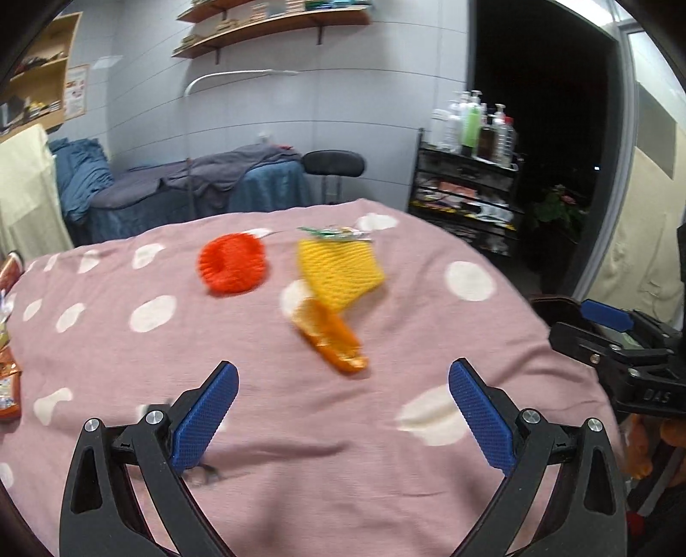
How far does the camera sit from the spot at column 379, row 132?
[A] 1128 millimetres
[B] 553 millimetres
A
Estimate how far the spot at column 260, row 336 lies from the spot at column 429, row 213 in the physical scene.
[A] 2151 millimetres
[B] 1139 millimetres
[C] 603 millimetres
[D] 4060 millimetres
C
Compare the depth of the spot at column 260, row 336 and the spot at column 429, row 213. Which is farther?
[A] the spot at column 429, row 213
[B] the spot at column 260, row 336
A
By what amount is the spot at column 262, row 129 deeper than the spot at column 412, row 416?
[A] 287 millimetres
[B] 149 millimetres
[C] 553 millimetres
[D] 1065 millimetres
D
